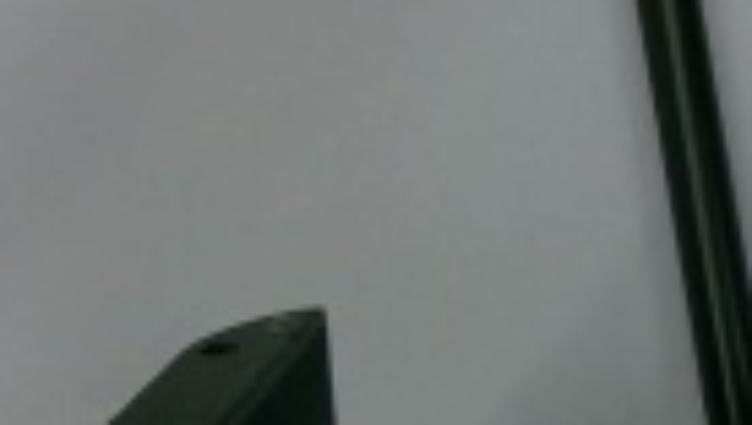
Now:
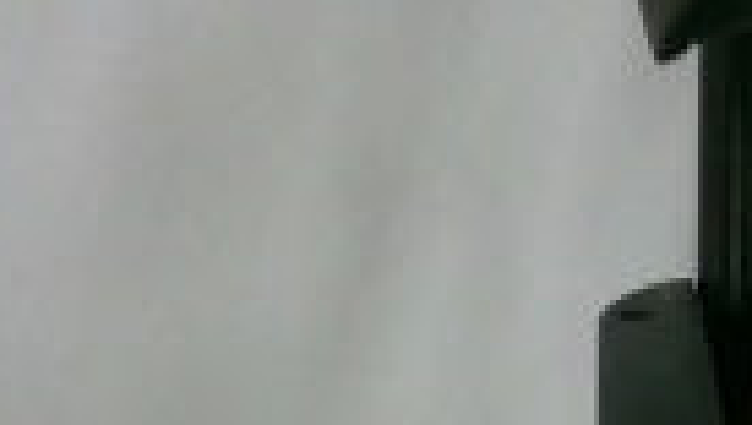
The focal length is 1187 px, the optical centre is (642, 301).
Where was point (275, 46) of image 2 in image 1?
out of view
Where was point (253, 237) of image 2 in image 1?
out of view
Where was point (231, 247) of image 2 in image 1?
out of view
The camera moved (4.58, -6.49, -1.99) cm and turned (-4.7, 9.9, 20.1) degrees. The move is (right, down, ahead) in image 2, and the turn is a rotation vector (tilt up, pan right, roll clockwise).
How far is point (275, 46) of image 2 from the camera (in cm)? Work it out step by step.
In image 1: out of view, so can't triangulate
Depth by eye ≈ 15.7 cm
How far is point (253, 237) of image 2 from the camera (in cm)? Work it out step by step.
In image 1: out of view, so can't triangulate
Depth by eye ≈ 15.7 cm
